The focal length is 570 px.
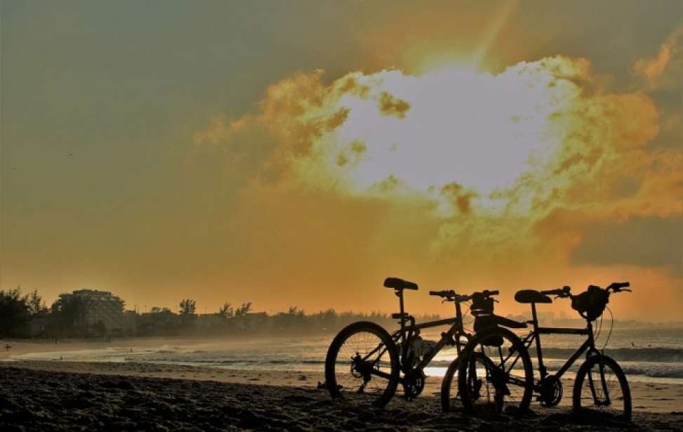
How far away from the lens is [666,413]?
9.71 meters

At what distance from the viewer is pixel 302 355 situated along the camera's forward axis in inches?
2237

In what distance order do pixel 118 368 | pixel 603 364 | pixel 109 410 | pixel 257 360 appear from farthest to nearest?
1. pixel 257 360
2. pixel 118 368
3. pixel 603 364
4. pixel 109 410

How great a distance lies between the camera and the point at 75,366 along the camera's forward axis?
3094 cm

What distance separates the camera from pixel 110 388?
8.73 m

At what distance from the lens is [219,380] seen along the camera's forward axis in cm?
2070

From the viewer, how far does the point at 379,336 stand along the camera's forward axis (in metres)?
7.66

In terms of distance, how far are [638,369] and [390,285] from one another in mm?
25980

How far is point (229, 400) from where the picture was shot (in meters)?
7.94

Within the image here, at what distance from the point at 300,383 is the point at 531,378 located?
1312 centimetres

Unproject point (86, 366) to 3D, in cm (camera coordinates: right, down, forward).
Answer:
(-1404, 828, 3122)

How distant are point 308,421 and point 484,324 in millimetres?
2864

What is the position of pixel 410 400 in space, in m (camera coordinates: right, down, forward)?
(0.95, 2.54, 7.80)

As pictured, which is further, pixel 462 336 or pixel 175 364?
pixel 175 364

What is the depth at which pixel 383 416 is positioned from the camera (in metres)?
6.70

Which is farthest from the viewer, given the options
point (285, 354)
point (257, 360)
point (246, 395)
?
point (285, 354)

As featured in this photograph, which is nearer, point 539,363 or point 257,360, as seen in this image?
point 539,363

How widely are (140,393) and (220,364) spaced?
98.9ft

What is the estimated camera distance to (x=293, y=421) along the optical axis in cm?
594

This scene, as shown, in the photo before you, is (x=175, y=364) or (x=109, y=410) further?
(x=175, y=364)

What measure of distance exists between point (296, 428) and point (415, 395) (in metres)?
2.65

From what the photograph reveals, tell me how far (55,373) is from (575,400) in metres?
12.6

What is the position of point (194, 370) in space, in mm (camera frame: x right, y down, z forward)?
(-7131, 7506, 27531)
